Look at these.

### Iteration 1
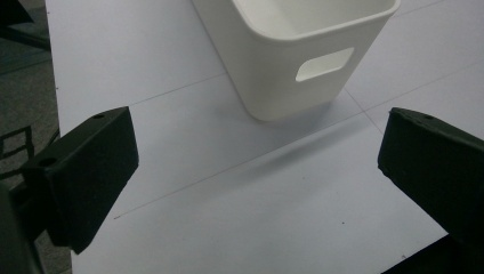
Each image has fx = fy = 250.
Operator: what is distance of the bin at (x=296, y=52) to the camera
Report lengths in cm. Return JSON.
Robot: {"result_cm": 13.6}
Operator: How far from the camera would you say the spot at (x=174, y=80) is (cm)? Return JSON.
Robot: {"result_cm": 23.7}
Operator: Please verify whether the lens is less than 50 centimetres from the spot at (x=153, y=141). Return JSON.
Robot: {"result": true}

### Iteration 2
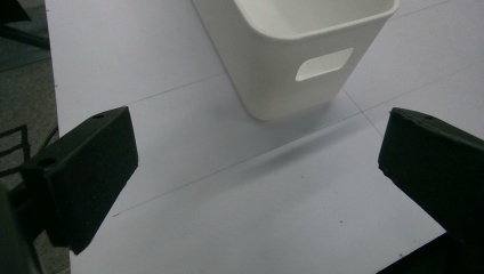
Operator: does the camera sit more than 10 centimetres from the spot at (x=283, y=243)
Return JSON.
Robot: {"result": true}
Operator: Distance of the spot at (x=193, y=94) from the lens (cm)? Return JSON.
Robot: {"result_cm": 23.0}
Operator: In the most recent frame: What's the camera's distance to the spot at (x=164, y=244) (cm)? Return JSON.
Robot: {"result_cm": 16.6}

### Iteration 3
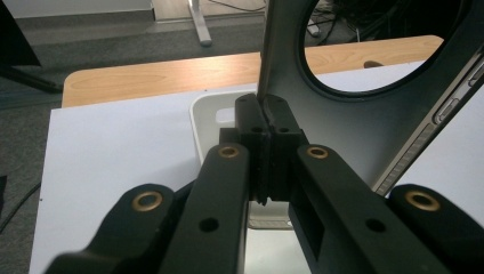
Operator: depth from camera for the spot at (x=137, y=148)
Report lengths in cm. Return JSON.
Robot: {"result_cm": 29.8}

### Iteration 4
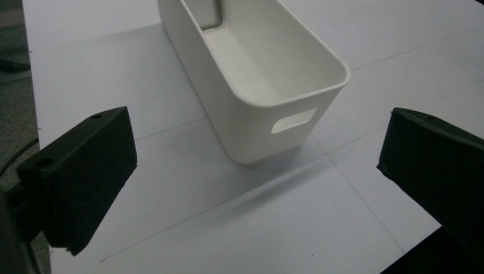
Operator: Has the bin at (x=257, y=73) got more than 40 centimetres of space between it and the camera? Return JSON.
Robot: {"result": false}
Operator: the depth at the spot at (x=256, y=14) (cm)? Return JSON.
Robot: {"result_cm": 28.3}
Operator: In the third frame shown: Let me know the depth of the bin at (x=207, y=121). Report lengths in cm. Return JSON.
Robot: {"result_cm": 25.8}
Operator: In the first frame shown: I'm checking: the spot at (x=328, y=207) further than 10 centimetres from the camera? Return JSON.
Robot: {"result": true}
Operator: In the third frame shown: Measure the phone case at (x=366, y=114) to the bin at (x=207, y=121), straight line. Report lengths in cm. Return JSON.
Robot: {"result_cm": 15.9}
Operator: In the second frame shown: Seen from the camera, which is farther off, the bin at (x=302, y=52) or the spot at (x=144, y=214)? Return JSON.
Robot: {"result": "spot at (x=144, y=214)"}
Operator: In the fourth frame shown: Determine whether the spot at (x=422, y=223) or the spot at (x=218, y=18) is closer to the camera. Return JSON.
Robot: {"result": "spot at (x=422, y=223)"}
